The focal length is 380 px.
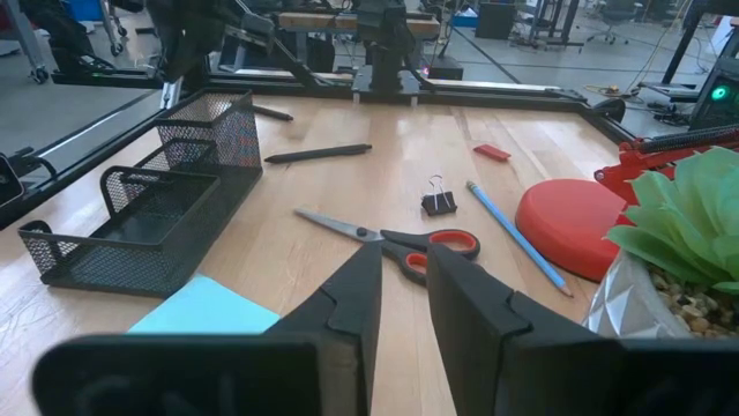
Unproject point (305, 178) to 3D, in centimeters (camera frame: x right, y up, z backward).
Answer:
(-7.6, 3.2, -44.2)

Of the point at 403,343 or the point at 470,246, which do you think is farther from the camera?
the point at 470,246

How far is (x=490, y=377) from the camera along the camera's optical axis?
0.066 m

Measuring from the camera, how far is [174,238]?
0.271 meters

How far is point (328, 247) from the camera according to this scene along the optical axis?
0.334 metres

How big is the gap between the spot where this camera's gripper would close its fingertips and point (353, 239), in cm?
23.7

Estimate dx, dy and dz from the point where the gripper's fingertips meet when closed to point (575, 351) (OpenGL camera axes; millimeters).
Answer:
(14, 1, 65)

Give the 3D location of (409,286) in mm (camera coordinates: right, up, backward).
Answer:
(32, -64, -296)

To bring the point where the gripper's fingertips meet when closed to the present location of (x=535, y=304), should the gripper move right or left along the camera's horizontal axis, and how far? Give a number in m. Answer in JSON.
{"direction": "right", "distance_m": 0.020}

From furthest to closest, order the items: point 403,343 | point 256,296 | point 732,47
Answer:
point 732,47, point 256,296, point 403,343

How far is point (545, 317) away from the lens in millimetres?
64

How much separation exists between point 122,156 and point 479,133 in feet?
1.675

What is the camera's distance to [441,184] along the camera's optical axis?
1.453ft

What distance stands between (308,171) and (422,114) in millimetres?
282

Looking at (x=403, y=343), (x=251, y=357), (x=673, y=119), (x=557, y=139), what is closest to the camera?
(x=251, y=357)

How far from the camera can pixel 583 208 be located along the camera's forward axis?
0.351 meters

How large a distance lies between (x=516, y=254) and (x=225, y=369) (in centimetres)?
33.6

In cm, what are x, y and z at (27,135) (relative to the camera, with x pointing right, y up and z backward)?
(-237.3, 48.4, -253.7)

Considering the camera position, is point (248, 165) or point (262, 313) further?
point (248, 165)

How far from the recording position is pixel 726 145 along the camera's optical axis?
25.8cm

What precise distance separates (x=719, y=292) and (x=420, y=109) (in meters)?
0.594

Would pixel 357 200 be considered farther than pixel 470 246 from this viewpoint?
Yes

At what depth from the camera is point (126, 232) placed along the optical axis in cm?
33.8

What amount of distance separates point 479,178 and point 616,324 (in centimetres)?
33.5

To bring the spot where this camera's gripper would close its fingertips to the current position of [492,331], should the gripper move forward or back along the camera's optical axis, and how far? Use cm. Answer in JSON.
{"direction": "back", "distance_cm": 4.6}

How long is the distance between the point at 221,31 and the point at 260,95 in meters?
0.312

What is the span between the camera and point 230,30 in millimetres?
422
